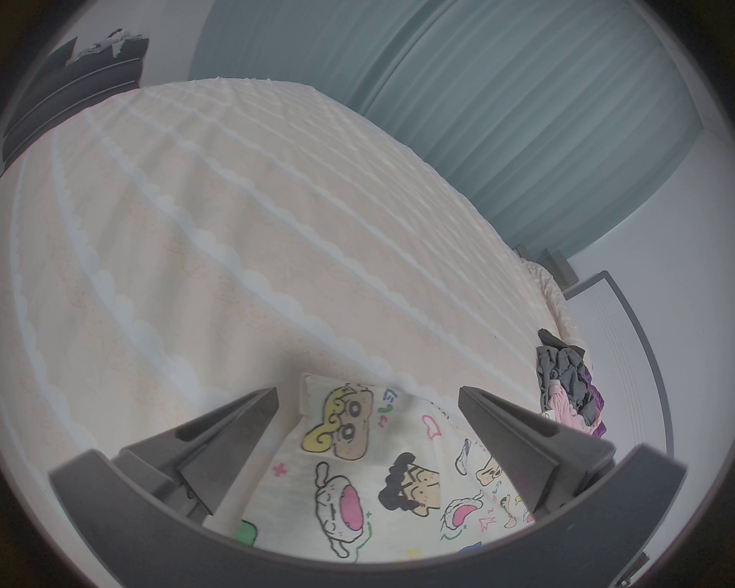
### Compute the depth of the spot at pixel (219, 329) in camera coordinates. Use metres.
Roughly 0.103 m

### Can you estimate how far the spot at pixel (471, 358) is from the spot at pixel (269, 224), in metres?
Roughly 0.269 m

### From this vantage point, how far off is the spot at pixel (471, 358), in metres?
Roughly 0.224 m

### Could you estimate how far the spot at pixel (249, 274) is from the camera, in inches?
Roughly 5.2 in

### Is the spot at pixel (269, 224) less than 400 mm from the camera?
Yes

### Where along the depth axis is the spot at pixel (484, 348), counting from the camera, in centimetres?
Roughly 25.2 cm

